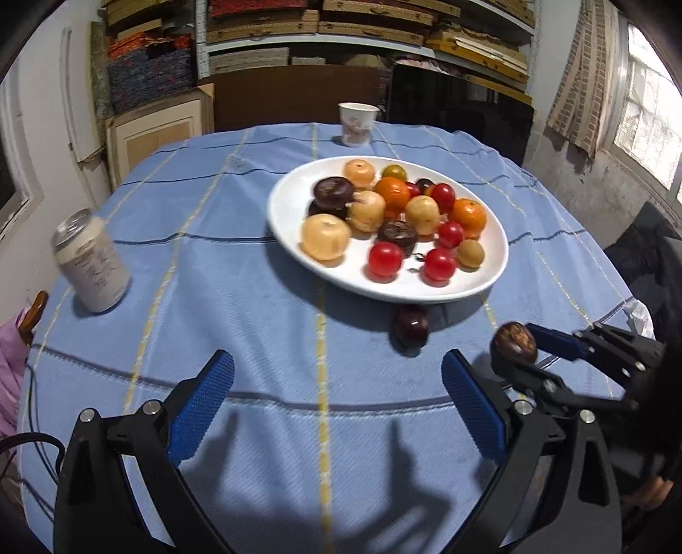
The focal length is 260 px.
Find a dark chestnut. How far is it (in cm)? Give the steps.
Position in the image: (332, 193)
Edges: (314, 194), (354, 191)
Apparent size = √((354 - 314)² + (194 - 191)²) = 40 px
Physical size ≈ 3.8 cm
Depth = focal length × physical size / apparent size = 260 × 3.8 / 40 = 24.7 cm
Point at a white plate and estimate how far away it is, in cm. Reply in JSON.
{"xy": [290, 199], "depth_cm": 26.8}
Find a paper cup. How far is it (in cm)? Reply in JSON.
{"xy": [358, 118], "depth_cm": 41.5}
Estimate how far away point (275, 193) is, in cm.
25.4
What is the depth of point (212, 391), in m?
0.09
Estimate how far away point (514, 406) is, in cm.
6.4
